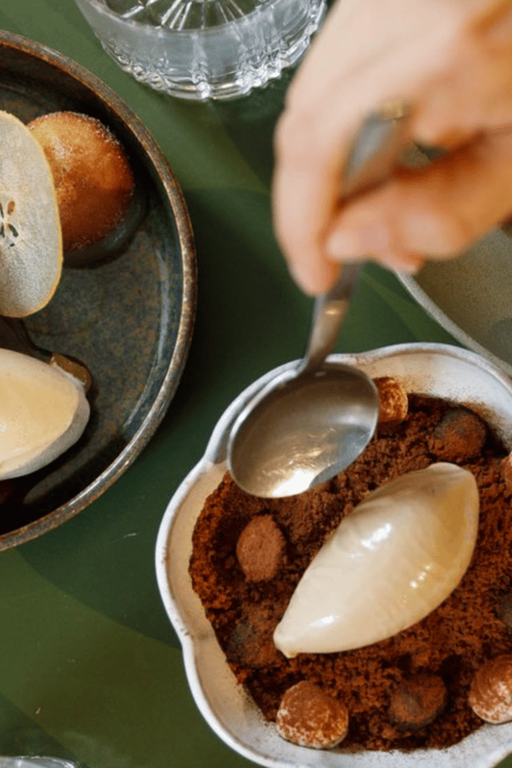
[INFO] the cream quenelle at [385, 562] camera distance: 35.5 centimetres
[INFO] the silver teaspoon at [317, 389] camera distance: 35.2 centimetres
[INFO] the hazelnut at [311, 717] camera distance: 36.1 centimetres
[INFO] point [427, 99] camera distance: 23.9 centimetres
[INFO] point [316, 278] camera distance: 26.2 centimetres
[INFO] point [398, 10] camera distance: 24.7 centimetres
